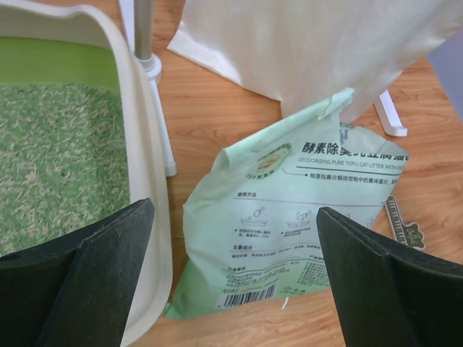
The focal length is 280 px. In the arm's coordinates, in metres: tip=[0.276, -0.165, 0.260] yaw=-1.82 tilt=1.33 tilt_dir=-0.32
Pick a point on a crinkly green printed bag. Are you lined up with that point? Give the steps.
Crinkly green printed bag: at (249, 227)
Going straight down, the gripper lands at: (194, 256)
Error right in the image ≈ 0.045 m
Error up in the image ≈ 0.025 m
Image right, in the arm's axes = (cos(yaw), sin(yaw)) = (cos(-1.82), sin(-1.82)) = (-0.247, -0.969)
Image up, in the arm's axes = (-sin(yaw), cos(yaw)) = (0.969, -0.247)
Move = error right · image right + error up · image up = 0.045 · (-0.247, -0.969) + 0.025 · (0.969, -0.247) = (0.013, -0.050) m
Goal = tip + move = (0.276, -0.165) + (0.013, -0.050) = (0.289, -0.215) m
Length of the move = √(0.013² + (-0.050)²) = 0.052 m
Lined up (within 0.02 m)? 0.052 ≥ 0.02, so no
